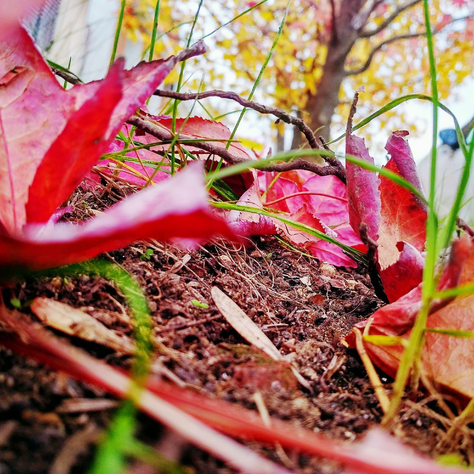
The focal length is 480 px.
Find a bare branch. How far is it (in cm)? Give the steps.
Location: (237, 158)
Edges: (129, 122), (343, 177)
Apparent size = sqrt((343 - 129)^2 + (177 - 122)^2) = 221 px
True size: about 7.3 cm
Distance from the camera = focal length * true size / apparent size = 480 * 7.3 / 221 = 15.9 cm
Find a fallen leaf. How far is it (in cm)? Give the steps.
Location: (389, 213)
Edges: (349, 127), (406, 293)
Apparent size = sqrt((406 - 349)^2 + (293 - 127)^2) = 176 px
True size: about 5.7 cm
Distance from the camera = focal length * true size / apparent size = 480 * 5.7 / 176 = 15.5 cm
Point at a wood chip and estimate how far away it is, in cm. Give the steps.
Location: (79, 324)
Edges: (32, 303), (134, 350)
Apparent size = sqrt((134 - 32)^2 + (350 - 303)^2) = 112 px
True size: about 2.6 cm
Distance from the camera = focal length * true size / apparent size = 480 * 2.6 / 112 = 11.1 cm
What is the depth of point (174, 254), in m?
0.157
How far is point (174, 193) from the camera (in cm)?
8.4
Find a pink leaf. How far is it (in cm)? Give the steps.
Location: (74, 150)
Edges: (30, 222), (121, 62)
Apparent size = sqrt((121 - 30)^2 + (222 - 62)^2) = 184 px
True size: about 4.1 cm
Distance from the camera = focal length * true size / apparent size = 480 * 4.1 / 184 = 10.7 cm
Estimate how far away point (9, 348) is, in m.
0.099
